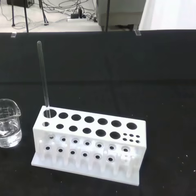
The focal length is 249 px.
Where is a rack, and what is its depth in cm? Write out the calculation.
Position in the image: (92, 143)
Edge pixels: (33, 132), (144, 153)
Size in the image = √((144 − 33)² + (153 − 132)²) = 113 px
True size ≈ 22.6 cm
Depth = focal length × true size ÷ size in the image = 249 × 22.6 ÷ 113 = 49.8 cm
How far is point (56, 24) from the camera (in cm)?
280.4
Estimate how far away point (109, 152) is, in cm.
50.2
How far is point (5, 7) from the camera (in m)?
3.126
